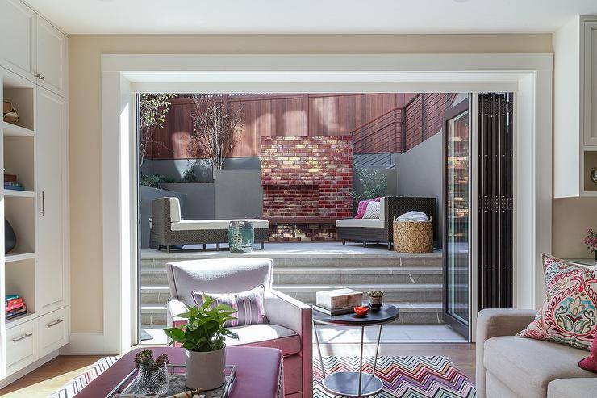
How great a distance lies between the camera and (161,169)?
32.8 ft

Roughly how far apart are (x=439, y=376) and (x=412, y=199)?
140 inches

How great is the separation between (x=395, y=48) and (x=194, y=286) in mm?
2383

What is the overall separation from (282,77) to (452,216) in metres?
2.04

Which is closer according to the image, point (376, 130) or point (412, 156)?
point (412, 156)

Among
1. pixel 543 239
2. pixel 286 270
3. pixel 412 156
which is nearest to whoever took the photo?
pixel 543 239

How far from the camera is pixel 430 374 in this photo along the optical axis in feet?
10.2

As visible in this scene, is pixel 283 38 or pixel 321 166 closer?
pixel 283 38

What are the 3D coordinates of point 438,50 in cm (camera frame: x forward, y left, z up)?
(357, -111, 118)

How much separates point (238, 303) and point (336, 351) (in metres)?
1.20

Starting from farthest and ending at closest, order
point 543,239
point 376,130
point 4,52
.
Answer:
1. point 376,130
2. point 543,239
3. point 4,52

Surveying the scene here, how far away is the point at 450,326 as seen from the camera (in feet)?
14.1

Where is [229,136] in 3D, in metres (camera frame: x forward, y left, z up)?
(9.61, 1.48, 1.33)

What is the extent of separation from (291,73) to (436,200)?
147 inches

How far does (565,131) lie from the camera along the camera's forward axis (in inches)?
130

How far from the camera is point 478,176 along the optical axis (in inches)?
151

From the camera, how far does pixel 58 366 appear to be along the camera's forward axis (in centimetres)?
327

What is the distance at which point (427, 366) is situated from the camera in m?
3.24

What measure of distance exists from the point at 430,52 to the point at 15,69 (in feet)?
9.80

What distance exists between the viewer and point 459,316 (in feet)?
13.4

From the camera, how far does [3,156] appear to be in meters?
3.05

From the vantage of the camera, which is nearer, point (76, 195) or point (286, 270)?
point (76, 195)

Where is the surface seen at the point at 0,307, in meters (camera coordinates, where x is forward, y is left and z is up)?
(2.73, 1.82, -0.66)
